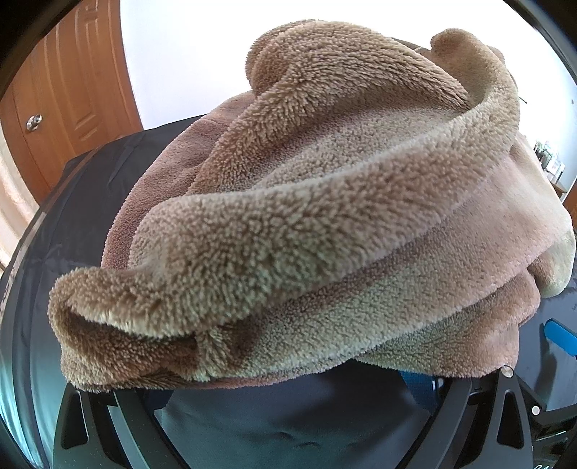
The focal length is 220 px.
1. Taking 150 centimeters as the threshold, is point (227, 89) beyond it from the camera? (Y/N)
N
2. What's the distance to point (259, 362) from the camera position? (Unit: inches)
2.4 inches
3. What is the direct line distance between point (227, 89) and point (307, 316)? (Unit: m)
1.461 meters
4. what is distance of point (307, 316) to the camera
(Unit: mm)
63 millimeters
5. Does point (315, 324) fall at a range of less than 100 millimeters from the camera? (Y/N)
Y
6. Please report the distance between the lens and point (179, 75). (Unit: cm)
92.0 centimeters
